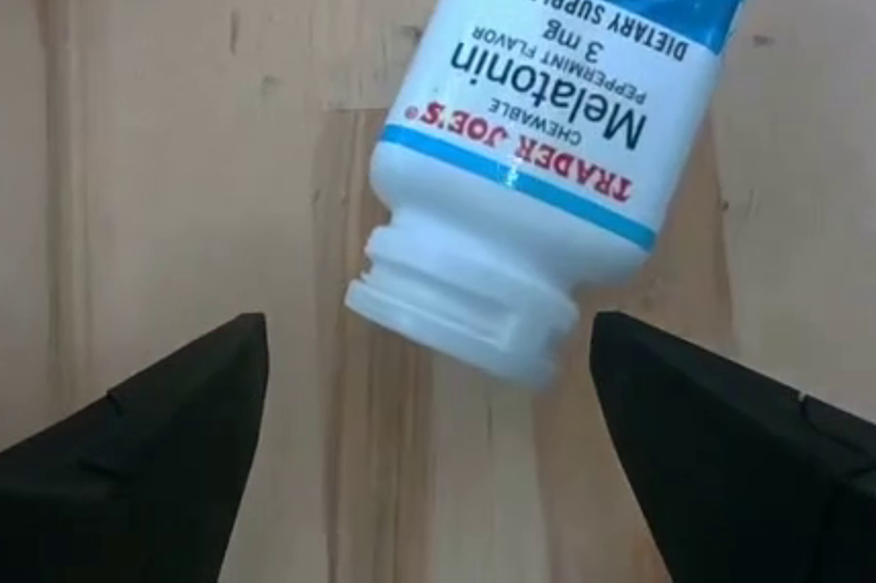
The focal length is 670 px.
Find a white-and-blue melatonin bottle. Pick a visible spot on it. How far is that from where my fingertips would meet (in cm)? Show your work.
Where the fingertips would meet: pixel (435, 336), depth ≈ 11.0 cm
White-and-blue melatonin bottle: pixel (549, 125), depth ≈ 10.3 cm
Forward = object depth - fingertip depth = 10.3 - 11.0 = -0.7 cm
Right of the fingertips ≈ 1.7 cm
Down from the fingertips ≈ -3.4 cm
Total distance = √(forward² + right² + down²) = √((-0.7)² + 1.7² + (-3.4)²) = 3.9 cm
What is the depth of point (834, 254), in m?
0.138
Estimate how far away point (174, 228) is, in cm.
14.1
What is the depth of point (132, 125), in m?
0.143
